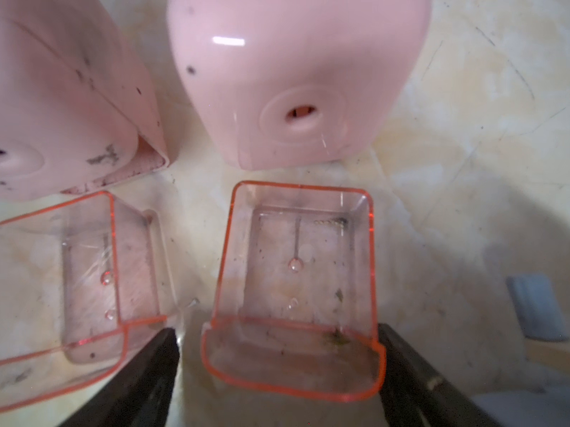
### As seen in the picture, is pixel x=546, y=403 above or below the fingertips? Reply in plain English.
Pixel x=546, y=403 appears below the fingertips in the picture.

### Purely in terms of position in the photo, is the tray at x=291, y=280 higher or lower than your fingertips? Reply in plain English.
In the photo, the tray at x=291, y=280 appears higher than the fingertips.

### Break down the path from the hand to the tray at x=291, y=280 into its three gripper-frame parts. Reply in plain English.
Should be 0.8 centimetres to the right, 1.2 centimetres up and 2.2 centimetres forward.

